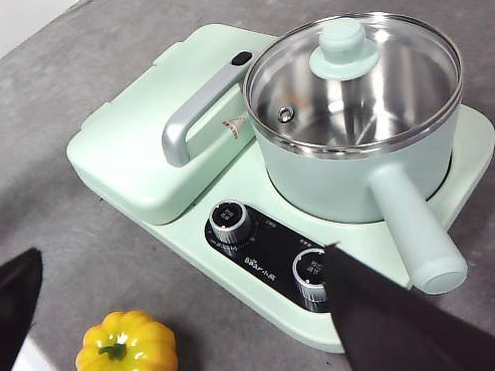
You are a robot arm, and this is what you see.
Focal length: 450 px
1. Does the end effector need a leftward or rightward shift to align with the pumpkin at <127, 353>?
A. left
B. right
A
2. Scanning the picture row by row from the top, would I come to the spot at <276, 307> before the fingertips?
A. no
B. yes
A
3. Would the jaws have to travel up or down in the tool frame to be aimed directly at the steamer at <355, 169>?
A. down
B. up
A
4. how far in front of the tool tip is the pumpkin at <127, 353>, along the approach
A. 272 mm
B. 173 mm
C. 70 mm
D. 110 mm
B
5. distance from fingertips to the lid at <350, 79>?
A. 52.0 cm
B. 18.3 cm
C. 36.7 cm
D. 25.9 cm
D
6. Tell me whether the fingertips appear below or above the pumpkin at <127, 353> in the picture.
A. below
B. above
B
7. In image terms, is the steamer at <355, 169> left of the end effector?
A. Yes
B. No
B
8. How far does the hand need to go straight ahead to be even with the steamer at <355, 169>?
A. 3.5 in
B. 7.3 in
B
